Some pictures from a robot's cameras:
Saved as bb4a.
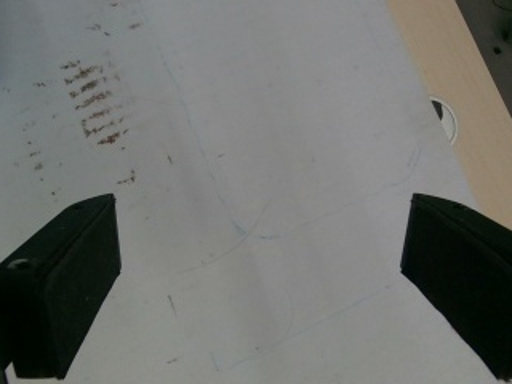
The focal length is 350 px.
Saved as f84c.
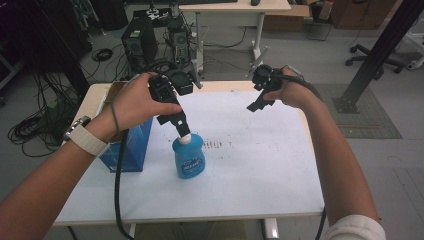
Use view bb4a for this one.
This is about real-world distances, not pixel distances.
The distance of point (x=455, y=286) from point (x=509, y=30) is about 1503 millimetres.
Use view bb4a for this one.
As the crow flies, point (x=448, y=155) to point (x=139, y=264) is 273 millimetres.
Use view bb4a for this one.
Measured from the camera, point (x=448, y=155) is 314 millimetres away.
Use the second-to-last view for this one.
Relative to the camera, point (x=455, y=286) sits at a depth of 83 millimetres.
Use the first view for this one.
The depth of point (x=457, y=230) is 81 millimetres.
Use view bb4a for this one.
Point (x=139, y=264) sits 249 millimetres from the camera.
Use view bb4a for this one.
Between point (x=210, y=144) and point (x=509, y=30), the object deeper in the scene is point (x=509, y=30).
